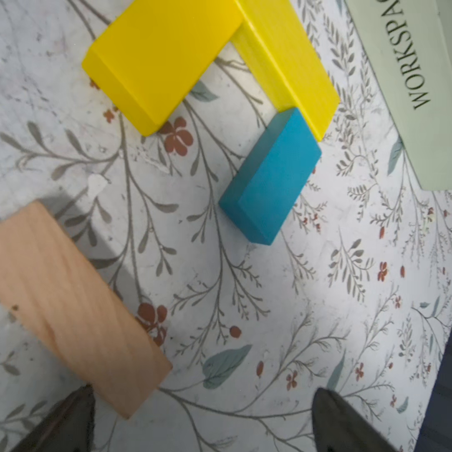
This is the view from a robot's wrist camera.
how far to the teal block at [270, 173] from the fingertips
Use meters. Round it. 0.10 m
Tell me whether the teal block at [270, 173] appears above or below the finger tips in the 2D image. above
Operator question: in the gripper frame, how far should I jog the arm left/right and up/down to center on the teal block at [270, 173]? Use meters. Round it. right 0.03 m, up 0.06 m
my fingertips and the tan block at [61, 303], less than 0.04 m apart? no
